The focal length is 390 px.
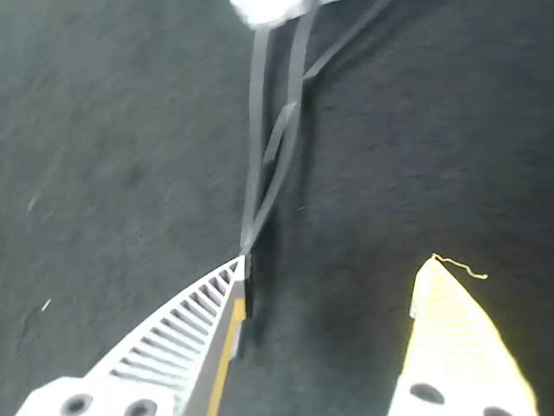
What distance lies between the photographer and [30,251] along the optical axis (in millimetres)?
192

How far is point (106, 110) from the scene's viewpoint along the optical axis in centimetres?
19.7

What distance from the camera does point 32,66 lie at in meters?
0.220

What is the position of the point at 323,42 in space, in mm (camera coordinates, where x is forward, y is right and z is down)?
(167, 24, -68)

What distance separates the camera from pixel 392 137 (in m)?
0.150

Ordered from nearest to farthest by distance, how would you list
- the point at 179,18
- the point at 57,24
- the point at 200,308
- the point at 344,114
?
the point at 200,308
the point at 344,114
the point at 179,18
the point at 57,24

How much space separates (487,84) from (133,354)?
146mm

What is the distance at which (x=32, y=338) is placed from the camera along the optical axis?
18.1 centimetres

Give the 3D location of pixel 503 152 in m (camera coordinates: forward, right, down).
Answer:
(0.139, 0.083, -0.018)

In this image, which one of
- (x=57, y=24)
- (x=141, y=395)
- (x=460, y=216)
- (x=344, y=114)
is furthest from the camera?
(x=57, y=24)

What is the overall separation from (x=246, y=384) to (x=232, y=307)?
5.6cm

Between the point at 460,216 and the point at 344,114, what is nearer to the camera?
the point at 460,216

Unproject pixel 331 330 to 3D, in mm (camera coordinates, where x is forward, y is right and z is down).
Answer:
(142, 23, 46)

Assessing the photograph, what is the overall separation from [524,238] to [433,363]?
0.240 ft

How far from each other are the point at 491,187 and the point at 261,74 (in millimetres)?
101

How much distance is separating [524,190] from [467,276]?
1.39 inches

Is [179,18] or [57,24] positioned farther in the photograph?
[57,24]

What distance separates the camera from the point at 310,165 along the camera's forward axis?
6.21 inches

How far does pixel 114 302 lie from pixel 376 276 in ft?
0.364

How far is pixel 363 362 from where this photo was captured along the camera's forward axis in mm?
137

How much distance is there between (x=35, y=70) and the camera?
0.717 feet

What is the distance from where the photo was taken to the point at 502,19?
0.485 ft

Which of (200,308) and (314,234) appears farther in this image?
(314,234)
